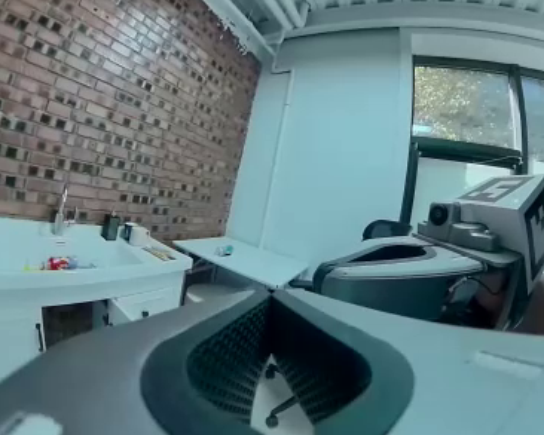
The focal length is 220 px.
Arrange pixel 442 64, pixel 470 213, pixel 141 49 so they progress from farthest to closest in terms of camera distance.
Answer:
1. pixel 442 64
2. pixel 141 49
3. pixel 470 213

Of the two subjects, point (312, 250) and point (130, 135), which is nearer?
point (130, 135)

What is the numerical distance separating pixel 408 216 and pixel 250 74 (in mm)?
1869

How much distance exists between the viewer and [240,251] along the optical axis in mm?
1645

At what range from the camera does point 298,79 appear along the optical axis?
1.785 meters

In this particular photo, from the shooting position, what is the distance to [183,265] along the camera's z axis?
41.33 inches

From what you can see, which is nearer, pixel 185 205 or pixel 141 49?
pixel 141 49

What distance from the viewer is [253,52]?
1.812 meters

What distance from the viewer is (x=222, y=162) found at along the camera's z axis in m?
1.846

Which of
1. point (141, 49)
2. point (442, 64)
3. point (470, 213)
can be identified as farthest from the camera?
point (442, 64)

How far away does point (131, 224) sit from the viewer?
1.132m

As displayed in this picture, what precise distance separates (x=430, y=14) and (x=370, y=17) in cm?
50.1

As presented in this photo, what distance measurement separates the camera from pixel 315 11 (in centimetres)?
156.4

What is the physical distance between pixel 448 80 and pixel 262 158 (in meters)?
1.802

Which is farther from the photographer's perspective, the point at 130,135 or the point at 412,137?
the point at 412,137

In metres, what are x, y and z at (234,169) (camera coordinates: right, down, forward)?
(-0.349, -0.433, 2.007)

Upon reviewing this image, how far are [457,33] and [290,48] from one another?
1519 millimetres

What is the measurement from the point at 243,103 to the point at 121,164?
1239mm

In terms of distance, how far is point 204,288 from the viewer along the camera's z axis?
5.226 feet

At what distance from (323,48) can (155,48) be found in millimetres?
1460

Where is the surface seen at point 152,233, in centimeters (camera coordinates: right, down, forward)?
(-79.2, 12.5, 140.5)

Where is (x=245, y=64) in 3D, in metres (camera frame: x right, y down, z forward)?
(-0.245, -1.410, 1.777)

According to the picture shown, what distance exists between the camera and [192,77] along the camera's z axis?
4.386ft
